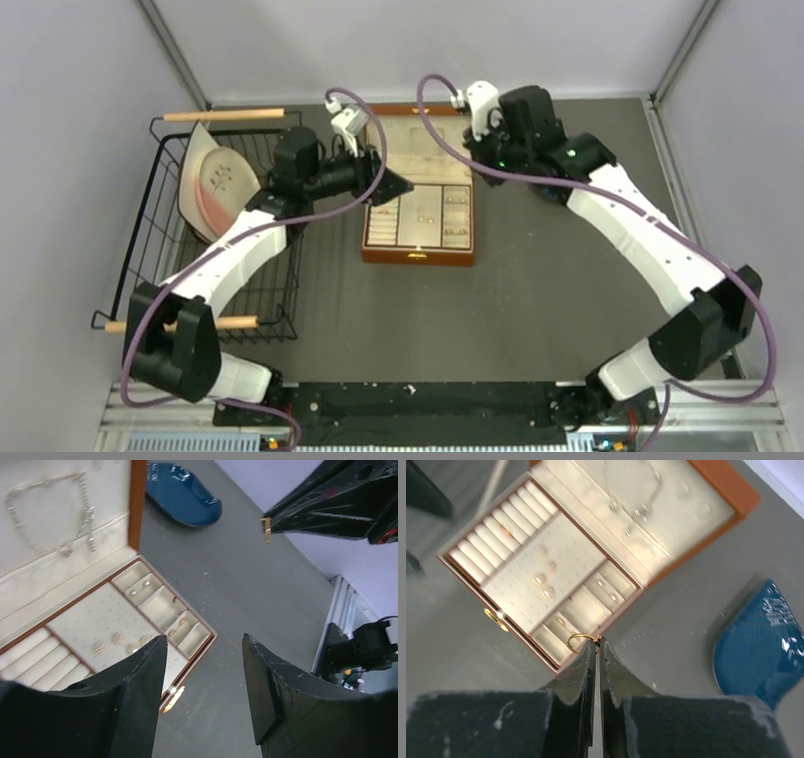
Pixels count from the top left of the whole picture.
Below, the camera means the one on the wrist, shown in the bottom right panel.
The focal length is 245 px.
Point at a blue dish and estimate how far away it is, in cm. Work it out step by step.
Location: (760, 646)
Opposite edges: (729, 622), (800, 681)
Apparent span = √((800 − 729)² + (681 − 622)²) = 92 px
Real span ≈ 14.4 cm
Distance = focal length × real span ÷ apparent span = 245 × 14.4 ÷ 92 = 38.3 cm
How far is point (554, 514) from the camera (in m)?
0.327
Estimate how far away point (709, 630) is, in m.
0.403
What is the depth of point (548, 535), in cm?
32.6
